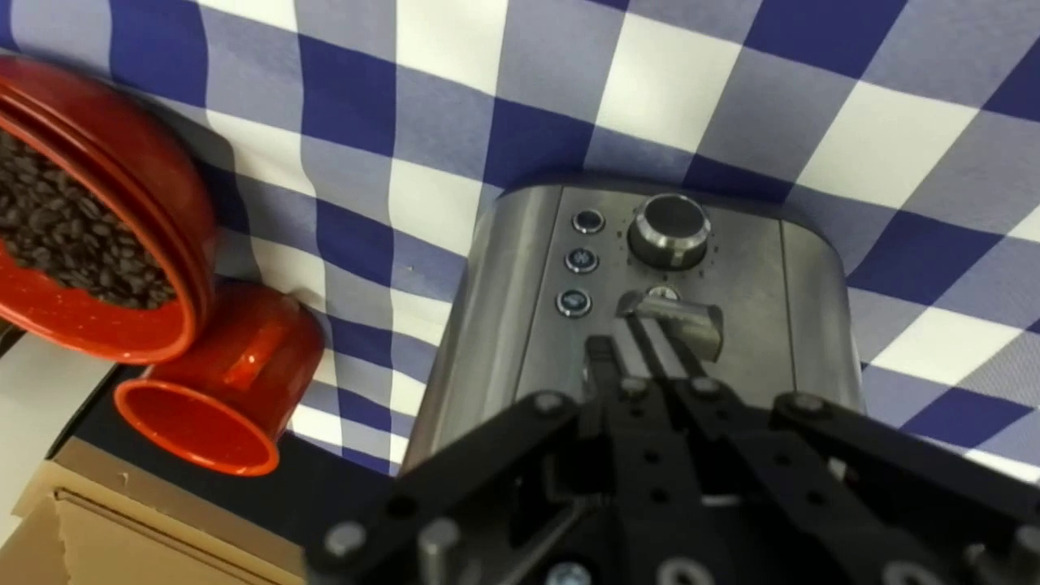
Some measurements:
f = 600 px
Determine whether the round dial seen at (672,228) is wider than 0.01 m.
[1] Yes [2] No
1
Is it the round dial seen at (672,228) or the cardboard box seen at (122,529) that's farther from the camera?
[1] the cardboard box [2] the round dial
1
